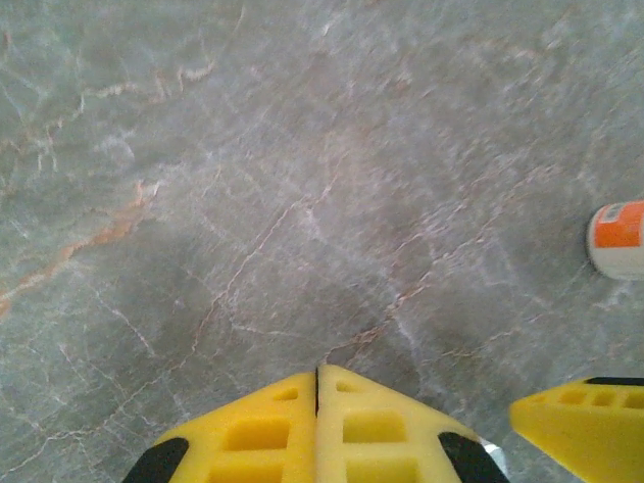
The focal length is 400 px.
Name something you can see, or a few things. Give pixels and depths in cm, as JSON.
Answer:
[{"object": "orange label", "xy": [621, 239], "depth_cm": 21.3}]

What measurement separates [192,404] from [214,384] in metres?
0.010

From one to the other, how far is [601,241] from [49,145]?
0.866 ft

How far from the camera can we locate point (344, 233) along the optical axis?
0.174 meters

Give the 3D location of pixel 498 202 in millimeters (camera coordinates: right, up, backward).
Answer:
(91, 20, -207)

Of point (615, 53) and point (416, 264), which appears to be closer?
point (416, 264)

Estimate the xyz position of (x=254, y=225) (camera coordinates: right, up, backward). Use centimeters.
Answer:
(-2.7, 0.7, -16.0)

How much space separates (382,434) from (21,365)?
0.410 ft

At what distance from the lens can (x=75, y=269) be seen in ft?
0.446

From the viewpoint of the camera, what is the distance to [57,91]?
0.137 meters

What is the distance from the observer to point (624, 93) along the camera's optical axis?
25.0 centimetres

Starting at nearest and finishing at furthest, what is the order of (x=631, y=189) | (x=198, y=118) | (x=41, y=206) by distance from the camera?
(x=41, y=206) < (x=198, y=118) < (x=631, y=189)

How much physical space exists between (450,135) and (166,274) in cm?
14.6

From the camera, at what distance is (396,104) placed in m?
0.188

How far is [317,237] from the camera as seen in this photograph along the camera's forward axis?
0.556ft

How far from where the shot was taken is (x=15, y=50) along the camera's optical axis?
0.133 meters

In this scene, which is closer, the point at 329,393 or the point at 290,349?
the point at 329,393

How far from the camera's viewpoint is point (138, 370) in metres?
0.142
